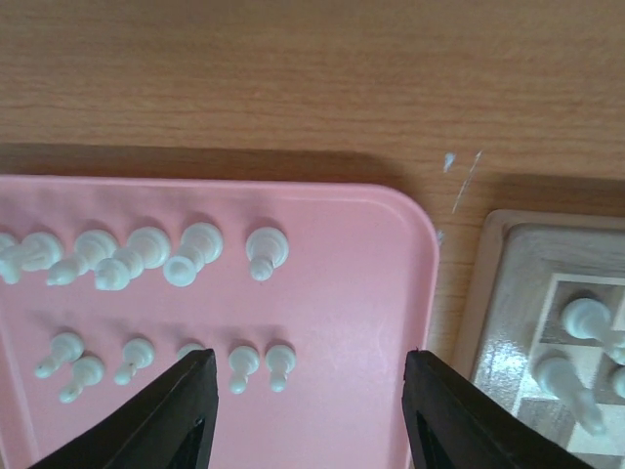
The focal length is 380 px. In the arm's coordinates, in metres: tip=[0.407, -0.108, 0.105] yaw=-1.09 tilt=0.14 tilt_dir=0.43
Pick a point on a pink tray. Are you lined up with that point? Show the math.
Pink tray: at (348, 300)
Going straight down, the gripper lands at: (310, 254)
Offset right in the image ≈ 0.018 m
Offset up in the image ≈ -0.024 m
Image right, in the arm's axes = (cos(yaw), sin(yaw)) = (cos(-1.09), sin(-1.09)) = (0.462, -0.887)
Image up, in the arm's axes = (-sin(yaw), cos(yaw)) = (0.887, 0.462)
Move = offset right * image right + offset up * image up = 0.018 * (0.462, -0.887) + (-0.024) * (0.887, 0.462) = (-0.013, -0.027) m
Target = tip + move = (0.407, -0.108) + (-0.013, -0.027) = (0.394, -0.135) m
Length of the move = sqrt((-0.013)^2 + (-0.027)^2) = 0.030 m
Lined up (within 0.02 m)? 0.030 >= 0.02, so no
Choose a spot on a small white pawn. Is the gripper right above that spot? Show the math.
Small white pawn: at (88, 370)
Going straight down, the gripper lands at: (310, 254)
Offset right in the image ≈ -0.114 m
Offset up in the image ≈ -0.061 m
Image right, in the arm's axes = (cos(yaw), sin(yaw)) = (cos(-1.09), sin(-1.09)) = (0.462, -0.887)
Image up, in the arm's axes = (-sin(yaw), cos(yaw)) = (0.887, 0.462)
Move = offset right * image right + offset up * image up = -0.114 * (0.462, -0.887) + (-0.061) * (0.887, 0.462) = (-0.107, 0.073) m
Target = tip + move = (0.407, -0.108) + (-0.107, 0.073) = (0.300, -0.035) m
Length of the move = sqrt((-0.107)^2 + 0.073^2) = 0.130 m
Lined up (within 0.02 m)? 0.130 >= 0.02, so no
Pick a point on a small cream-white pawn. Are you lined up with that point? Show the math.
Small cream-white pawn: at (96, 244)
Going straight down, the gripper lands at: (310, 254)
Offset right in the image ≈ -0.096 m
Offset up in the image ≈ 0.007 m
Image right, in the arm's axes = (cos(yaw), sin(yaw)) = (cos(-1.09), sin(-1.09)) = (0.462, -0.887)
Image up, in the arm's axes = (-sin(yaw), cos(yaw)) = (0.887, 0.462)
Move = offset right * image right + offset up * image up = -0.096 * (0.462, -0.887) + 0.007 * (0.887, 0.462) = (-0.038, 0.088) m
Target = tip + move = (0.407, -0.108) + (-0.038, 0.088) = (0.369, -0.020) m
Length of the move = sqrt((-0.038)^2 + 0.088^2) = 0.096 m
Lined up (within 0.02 m)? 0.096 >= 0.02, so no
